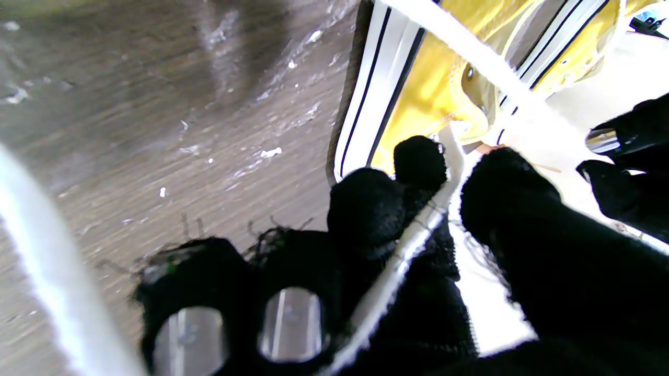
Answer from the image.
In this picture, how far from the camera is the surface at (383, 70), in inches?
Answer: Depth: 7.0 in.
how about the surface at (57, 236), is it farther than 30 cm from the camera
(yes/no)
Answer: No
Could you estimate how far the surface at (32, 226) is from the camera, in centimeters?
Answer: Maybe 11.6 cm.
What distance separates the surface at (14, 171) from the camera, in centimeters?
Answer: 9.8 cm, roughly.
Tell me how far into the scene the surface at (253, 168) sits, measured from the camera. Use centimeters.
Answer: Looks like 18.4 cm.
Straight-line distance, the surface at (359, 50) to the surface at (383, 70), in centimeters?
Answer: My estimate is 2.0 cm.
